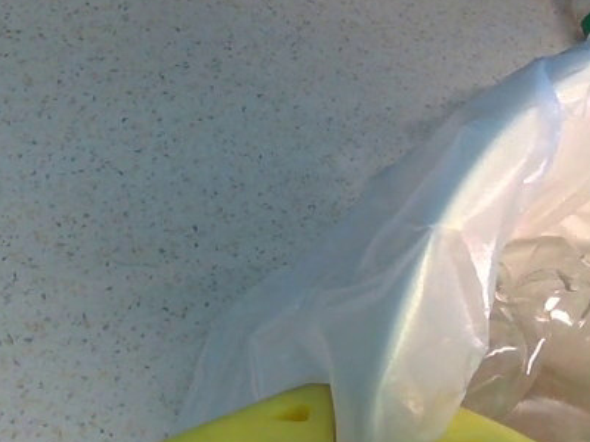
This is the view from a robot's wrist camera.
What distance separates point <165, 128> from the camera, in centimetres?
Around 41.1 centimetres.
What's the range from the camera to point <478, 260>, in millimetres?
82 millimetres.
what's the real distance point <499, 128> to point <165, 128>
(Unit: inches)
Approximately 13.7 inches.
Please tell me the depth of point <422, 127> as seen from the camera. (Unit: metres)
The camera is 0.479 metres from point <422, 127>.
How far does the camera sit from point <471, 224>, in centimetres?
Approximately 8.3 centimetres.
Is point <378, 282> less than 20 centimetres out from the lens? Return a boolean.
True
